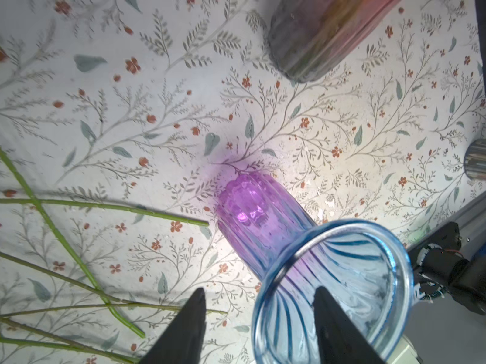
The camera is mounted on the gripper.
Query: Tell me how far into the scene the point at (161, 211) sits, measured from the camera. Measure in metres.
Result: Roughly 0.295 metres
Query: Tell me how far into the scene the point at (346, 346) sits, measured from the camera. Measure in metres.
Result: Roughly 0.060 metres
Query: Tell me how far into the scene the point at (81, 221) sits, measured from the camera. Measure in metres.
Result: Roughly 0.278 metres
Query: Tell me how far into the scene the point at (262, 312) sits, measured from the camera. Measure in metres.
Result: Roughly 0.100 metres
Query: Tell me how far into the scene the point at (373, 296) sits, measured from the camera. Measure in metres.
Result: Roughly 0.129 metres
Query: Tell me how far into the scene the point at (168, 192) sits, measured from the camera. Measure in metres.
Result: Roughly 0.293 metres
